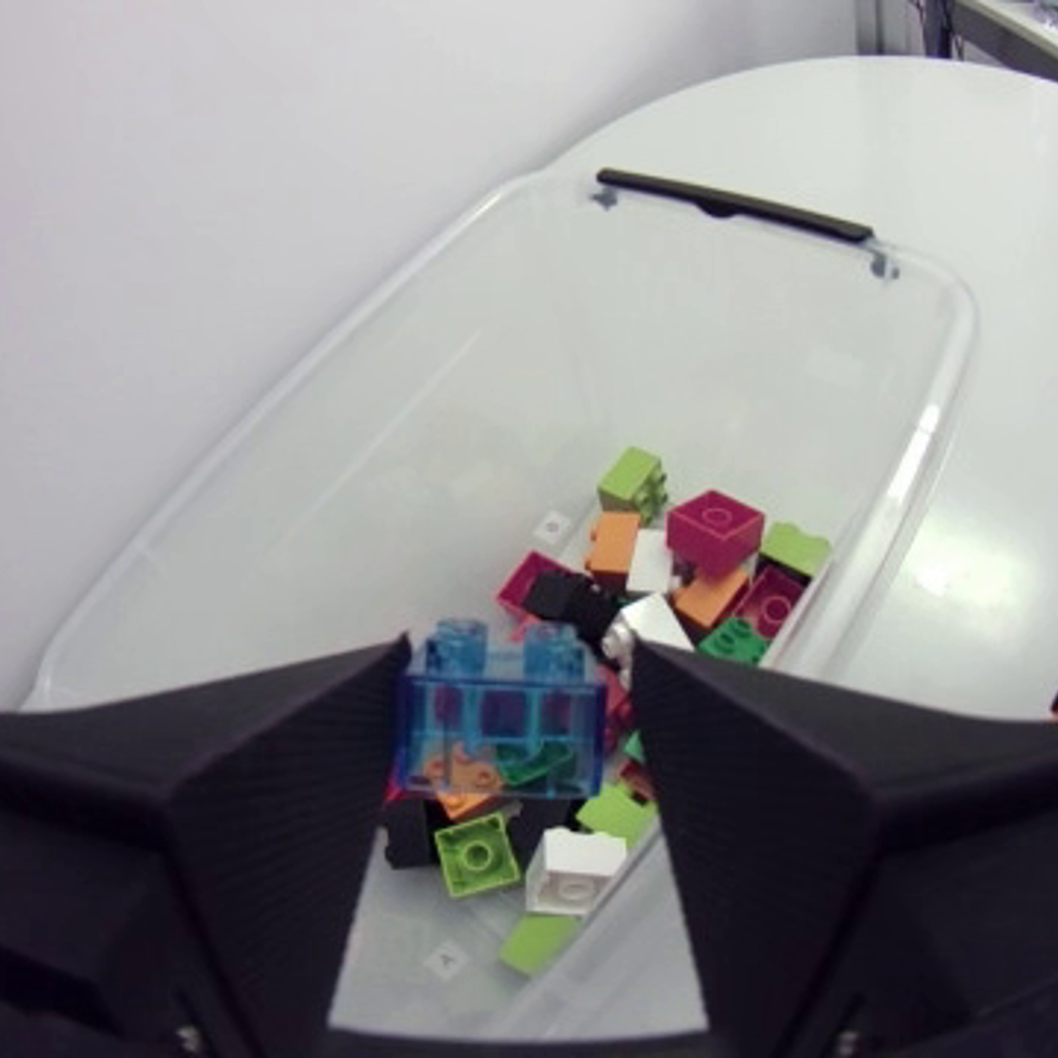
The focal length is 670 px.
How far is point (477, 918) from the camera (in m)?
0.254
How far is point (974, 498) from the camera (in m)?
0.297
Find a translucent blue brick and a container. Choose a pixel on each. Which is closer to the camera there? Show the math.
Translucent blue brick: pixel (495, 706), depth ≈ 9.4 cm
Container: pixel (345, 442), depth ≈ 23.7 cm
Compare the depths: 9.4 < 23.7
Closer: translucent blue brick
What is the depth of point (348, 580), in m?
0.256
